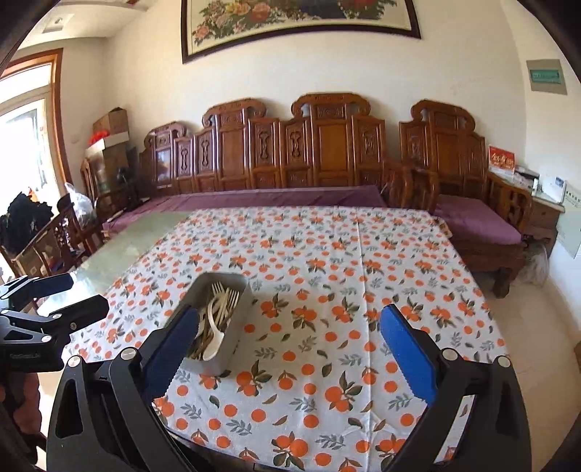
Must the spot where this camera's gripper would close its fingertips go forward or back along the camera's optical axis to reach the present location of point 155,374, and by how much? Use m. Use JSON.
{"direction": "back", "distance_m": 0.064}

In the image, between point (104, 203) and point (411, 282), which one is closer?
point (411, 282)

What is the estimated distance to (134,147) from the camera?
1699mm

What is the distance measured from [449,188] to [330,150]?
862 mm

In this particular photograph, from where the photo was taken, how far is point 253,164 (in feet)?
4.870

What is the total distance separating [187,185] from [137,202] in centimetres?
53.6

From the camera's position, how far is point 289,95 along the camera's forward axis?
4.227 ft

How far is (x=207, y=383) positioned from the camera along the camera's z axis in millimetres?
291

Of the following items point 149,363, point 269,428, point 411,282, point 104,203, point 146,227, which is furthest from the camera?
point 104,203

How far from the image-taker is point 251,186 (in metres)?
1.537

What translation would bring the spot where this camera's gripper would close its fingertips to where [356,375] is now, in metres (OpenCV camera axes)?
(0.102, 0.162, 0.159)

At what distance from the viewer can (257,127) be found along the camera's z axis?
1397mm

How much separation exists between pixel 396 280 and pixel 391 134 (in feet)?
4.050

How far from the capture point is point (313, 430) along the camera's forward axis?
221 mm

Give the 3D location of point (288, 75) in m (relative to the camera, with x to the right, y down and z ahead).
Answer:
(-0.003, -1.160, 1.212)

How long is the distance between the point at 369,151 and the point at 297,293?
1188 mm

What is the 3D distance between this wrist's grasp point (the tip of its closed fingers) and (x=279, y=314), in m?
0.303

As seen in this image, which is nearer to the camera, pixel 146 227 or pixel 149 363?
pixel 149 363

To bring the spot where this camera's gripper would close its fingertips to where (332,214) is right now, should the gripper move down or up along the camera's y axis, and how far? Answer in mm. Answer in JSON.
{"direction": "up", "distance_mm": 146}

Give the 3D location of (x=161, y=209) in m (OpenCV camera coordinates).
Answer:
(-0.920, -0.254, 1.403)

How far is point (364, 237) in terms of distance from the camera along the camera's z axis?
632mm

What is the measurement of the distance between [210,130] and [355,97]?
107.7 centimetres

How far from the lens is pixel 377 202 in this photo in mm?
1109

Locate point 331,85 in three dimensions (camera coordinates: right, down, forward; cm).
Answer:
(28.0, -106.5, 119.4)

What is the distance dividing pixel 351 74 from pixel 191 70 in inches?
49.04

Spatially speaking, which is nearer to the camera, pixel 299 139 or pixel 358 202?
pixel 358 202

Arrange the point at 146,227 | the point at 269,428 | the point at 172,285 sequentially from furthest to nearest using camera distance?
1. the point at 146,227
2. the point at 172,285
3. the point at 269,428
